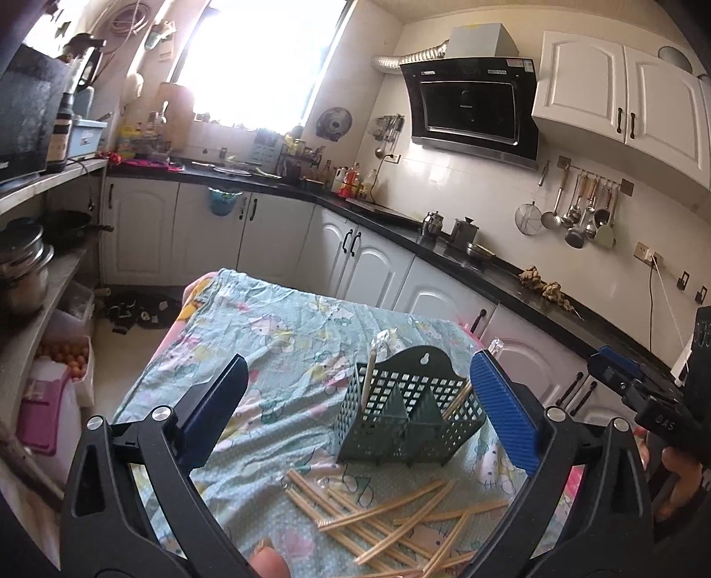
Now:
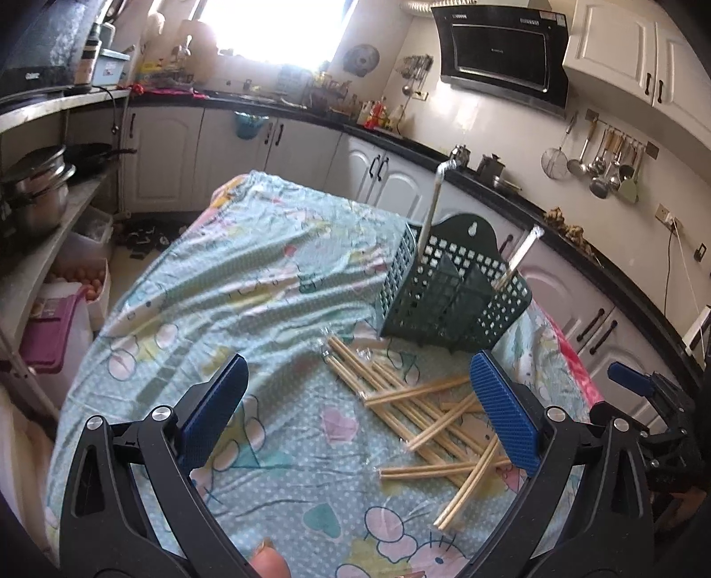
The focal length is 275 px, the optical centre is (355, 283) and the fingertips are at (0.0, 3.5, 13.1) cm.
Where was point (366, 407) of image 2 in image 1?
[321, 531]
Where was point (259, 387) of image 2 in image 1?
[229, 520]
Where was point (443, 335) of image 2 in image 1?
[400, 452]
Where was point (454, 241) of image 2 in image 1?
[406, 371]
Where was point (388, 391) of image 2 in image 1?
[341, 517]
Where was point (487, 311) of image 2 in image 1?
[439, 435]
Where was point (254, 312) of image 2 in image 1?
[221, 448]
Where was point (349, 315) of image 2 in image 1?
[308, 443]
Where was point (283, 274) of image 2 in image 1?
[246, 404]
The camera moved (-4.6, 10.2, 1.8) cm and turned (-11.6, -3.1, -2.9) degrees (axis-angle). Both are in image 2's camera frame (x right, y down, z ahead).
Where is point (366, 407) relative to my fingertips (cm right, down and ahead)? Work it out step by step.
Same point in image 1: (321, 531)
Lens distortion: too large to triangulate
Depth by eye ≈ 22.8 cm
Right of the camera ≈ 1.0 cm
Down from the camera ≈ 11.1 cm
From the fingertips = (right, down, depth) - fingertips = (1.0, 11.1, 22.8) - (0.0, 3.5, 13.1) = (1.0, 7.6, 9.7) cm
Is that point where the fingertips would close? no
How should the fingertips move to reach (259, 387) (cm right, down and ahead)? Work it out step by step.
Same point in image 1: (229, 520)
Lens distortion: too large to triangulate
Depth by eye ≈ 20.5 cm
Right of the camera ≈ -7.9 cm
Down from the camera ≈ 8.6 cm
From the fingertips = (right, down, depth) - fingertips = (-7.9, 8.6, 20.5) - (0.0, 3.5, 13.1) = (-7.9, 5.1, 7.4) cm
Is that point where the fingertips would close? no
